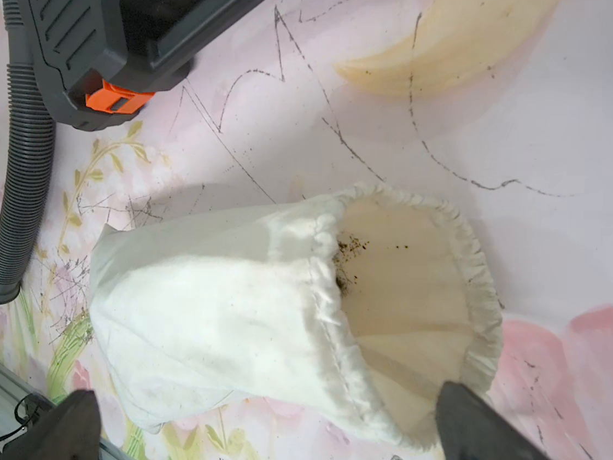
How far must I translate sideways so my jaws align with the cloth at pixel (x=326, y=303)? The left/right gap between the gripper fingers and the cloth at pixel (x=326, y=303) measures 20mm to the right.
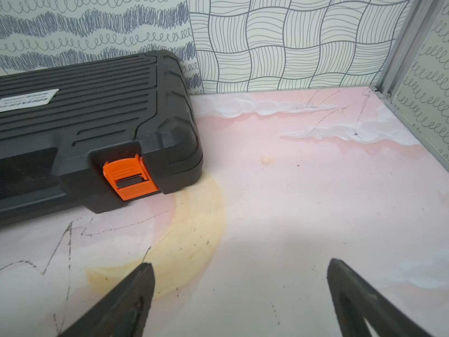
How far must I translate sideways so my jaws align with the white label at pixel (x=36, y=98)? The left/right gap between the gripper fingers and the white label at pixel (x=36, y=98) measures 267mm to the left.
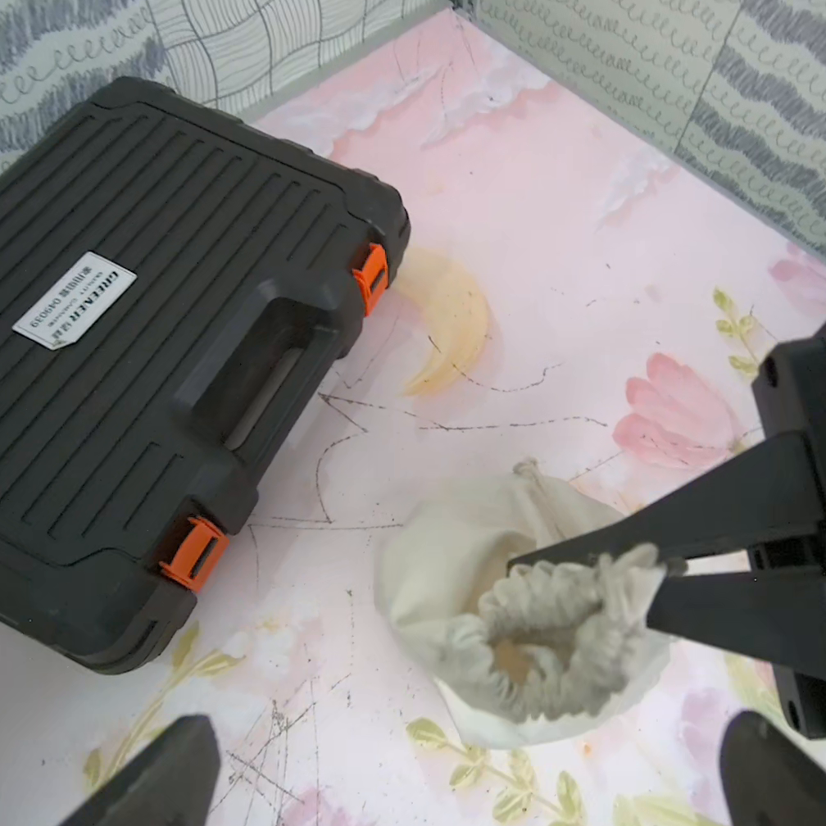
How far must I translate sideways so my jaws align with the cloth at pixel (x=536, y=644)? The left/right gap between the gripper fingers and the cloth at pixel (x=536, y=644) measures 17mm to the right.
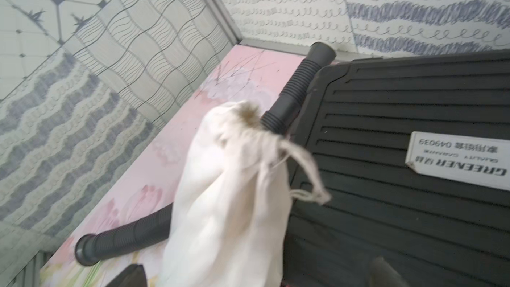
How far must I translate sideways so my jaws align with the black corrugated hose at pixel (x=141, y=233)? The left/right gap between the gripper fingers and the black corrugated hose at pixel (x=141, y=233) measures 188mm to the left.
